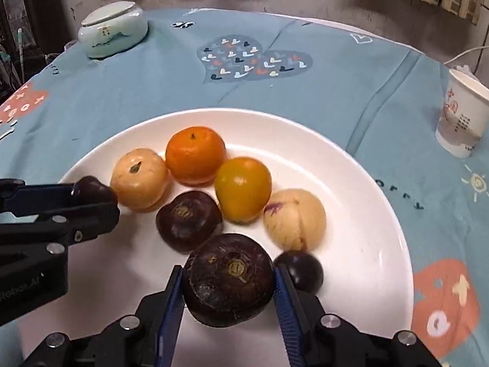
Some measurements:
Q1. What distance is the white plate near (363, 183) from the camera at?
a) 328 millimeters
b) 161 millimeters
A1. b

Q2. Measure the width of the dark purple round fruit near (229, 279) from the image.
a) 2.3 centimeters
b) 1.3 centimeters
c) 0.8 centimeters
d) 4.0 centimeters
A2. d

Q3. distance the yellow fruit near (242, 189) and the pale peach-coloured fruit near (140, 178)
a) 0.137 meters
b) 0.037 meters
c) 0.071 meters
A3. c

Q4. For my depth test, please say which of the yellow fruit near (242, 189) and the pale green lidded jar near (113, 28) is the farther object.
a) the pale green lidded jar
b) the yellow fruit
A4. a

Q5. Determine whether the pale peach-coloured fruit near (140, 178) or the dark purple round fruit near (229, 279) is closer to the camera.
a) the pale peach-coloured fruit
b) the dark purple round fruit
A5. b

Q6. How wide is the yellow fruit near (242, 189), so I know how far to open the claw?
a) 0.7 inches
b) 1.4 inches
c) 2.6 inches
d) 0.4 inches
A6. b

